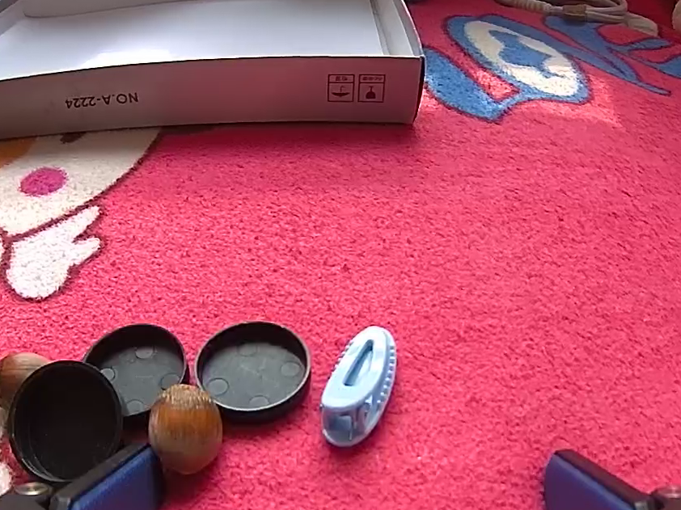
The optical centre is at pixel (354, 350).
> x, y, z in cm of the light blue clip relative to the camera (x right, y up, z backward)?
0.0, -2.1, -15.5
